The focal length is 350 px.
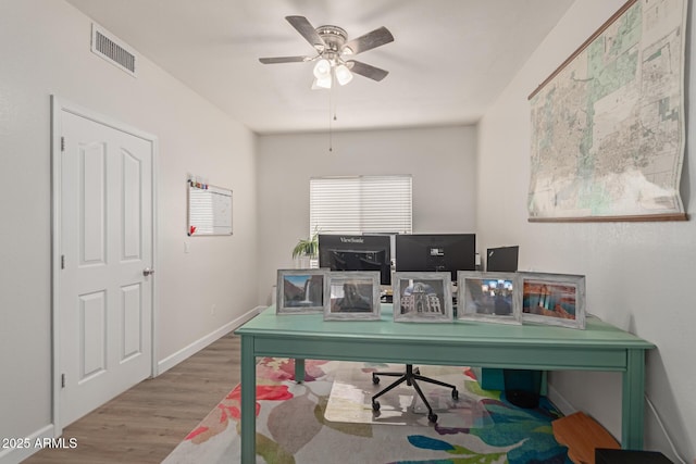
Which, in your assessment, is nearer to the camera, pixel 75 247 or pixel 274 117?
pixel 75 247

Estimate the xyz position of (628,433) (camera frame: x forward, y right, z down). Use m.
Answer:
(1.49, 1.20, 0.86)

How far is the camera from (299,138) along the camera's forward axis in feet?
17.1

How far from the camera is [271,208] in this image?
5270 mm

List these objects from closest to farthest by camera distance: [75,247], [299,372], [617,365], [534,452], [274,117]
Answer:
[617,365] < [534,452] < [75,247] < [299,372] < [274,117]

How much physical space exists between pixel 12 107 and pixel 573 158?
3.21 meters

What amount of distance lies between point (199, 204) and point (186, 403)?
1.96 metres

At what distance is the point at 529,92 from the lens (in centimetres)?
291

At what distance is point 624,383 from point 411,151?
12.8 feet

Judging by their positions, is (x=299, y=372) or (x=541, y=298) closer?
(x=541, y=298)

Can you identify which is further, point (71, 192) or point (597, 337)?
point (71, 192)

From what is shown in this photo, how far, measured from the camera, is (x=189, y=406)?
251 centimetres

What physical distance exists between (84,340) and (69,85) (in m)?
1.69

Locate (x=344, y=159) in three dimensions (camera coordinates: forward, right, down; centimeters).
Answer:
(512, -6, -107)

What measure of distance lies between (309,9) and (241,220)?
9.95 feet

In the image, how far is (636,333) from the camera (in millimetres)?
1631

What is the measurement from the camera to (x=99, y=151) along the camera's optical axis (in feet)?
8.15

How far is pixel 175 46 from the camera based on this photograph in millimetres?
2715

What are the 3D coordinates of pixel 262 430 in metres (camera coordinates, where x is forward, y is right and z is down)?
(2.20, -0.54, 1.25)

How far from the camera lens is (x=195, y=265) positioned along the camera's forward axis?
3639mm

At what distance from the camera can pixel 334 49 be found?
254cm

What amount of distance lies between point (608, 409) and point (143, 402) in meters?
3.03

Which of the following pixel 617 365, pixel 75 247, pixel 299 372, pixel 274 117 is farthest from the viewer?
pixel 274 117
